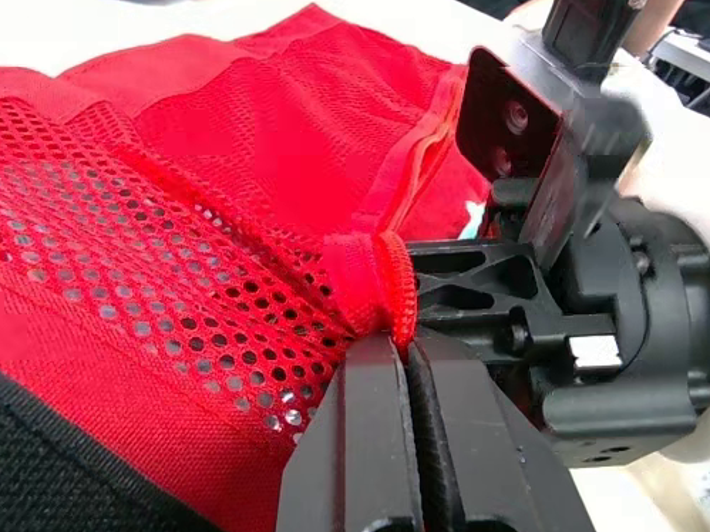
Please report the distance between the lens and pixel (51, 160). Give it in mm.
127 mm from the camera.
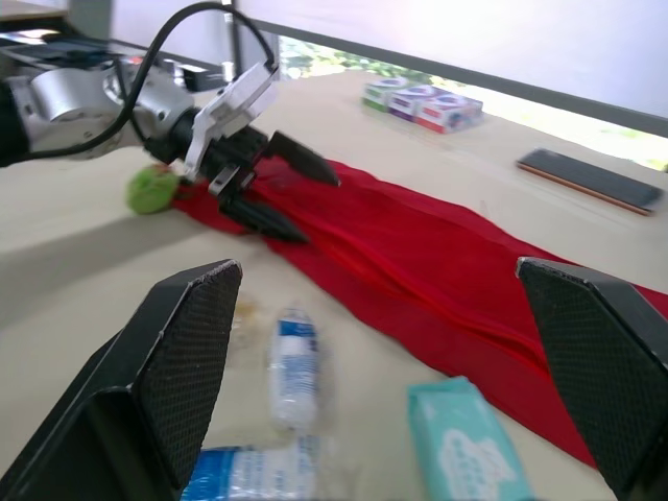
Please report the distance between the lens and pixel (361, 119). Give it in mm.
646 mm from the camera.
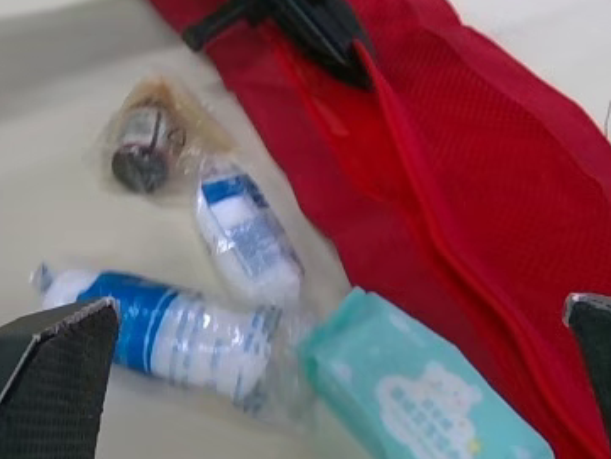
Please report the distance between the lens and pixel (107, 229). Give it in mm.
289 mm from the camera.
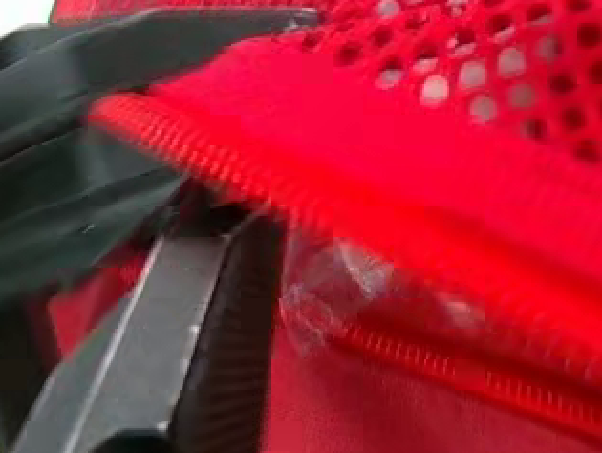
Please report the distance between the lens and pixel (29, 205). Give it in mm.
104 mm from the camera.
